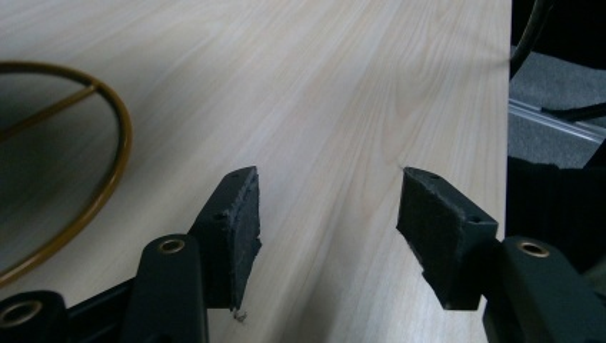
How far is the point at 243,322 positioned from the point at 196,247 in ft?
0.249

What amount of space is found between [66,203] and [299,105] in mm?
140

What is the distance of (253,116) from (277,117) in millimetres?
15

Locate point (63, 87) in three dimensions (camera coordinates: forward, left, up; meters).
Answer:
(0.195, 0.152, 0.053)

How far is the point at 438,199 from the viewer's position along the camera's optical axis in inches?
3.20

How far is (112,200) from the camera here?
0.505 feet

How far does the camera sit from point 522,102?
1.252 meters

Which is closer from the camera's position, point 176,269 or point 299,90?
point 176,269

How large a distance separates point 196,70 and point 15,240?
0.460 feet

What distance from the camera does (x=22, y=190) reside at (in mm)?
152

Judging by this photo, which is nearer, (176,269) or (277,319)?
(176,269)

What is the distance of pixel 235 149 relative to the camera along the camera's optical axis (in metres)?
0.180

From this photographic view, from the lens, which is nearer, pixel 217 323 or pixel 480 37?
pixel 217 323

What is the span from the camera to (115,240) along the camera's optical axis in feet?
0.467

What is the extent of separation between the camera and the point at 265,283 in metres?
0.137

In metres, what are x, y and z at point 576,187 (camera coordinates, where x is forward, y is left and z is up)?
(0.285, -0.253, -0.015)

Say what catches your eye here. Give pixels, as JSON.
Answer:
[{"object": "curved yellowish ring", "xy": [107, 177]}]

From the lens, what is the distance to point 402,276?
145 millimetres
